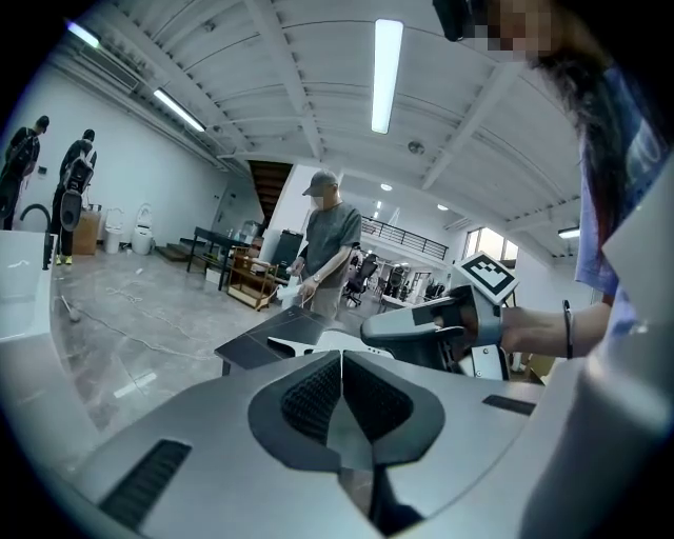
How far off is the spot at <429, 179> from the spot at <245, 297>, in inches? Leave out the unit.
133.6

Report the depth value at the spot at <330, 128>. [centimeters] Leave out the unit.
195.1

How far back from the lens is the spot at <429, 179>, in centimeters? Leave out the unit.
209.1

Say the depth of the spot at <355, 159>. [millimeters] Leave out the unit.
2477

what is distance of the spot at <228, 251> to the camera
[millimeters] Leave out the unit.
2231

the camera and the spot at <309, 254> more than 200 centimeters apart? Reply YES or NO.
NO.

